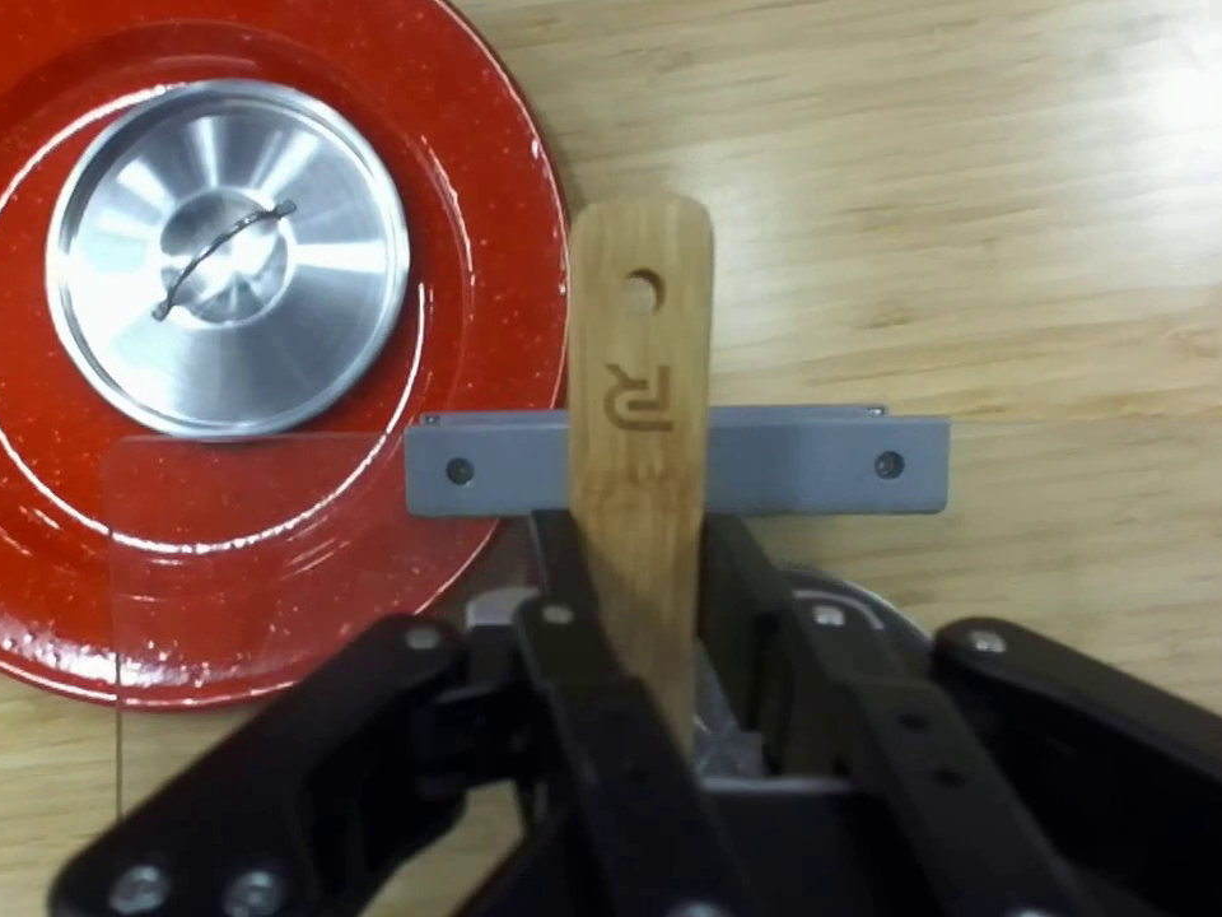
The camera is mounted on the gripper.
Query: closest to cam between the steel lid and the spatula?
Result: The nearer one is the spatula.
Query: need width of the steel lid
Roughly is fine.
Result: The steel lid: about 120 mm.
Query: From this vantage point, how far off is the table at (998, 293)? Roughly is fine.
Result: Maybe 293 mm.
